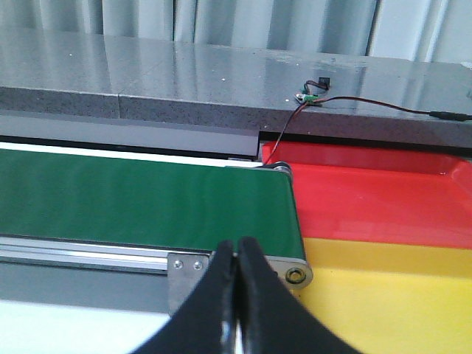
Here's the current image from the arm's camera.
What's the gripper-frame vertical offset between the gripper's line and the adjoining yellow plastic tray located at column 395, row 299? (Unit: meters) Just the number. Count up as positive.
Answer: -0.165
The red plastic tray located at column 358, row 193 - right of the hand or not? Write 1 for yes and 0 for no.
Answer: 1
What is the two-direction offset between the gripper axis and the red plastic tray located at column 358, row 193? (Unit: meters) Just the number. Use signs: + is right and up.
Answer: [0.174, -0.148]
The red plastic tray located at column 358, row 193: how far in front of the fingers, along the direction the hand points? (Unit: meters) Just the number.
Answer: 0.384
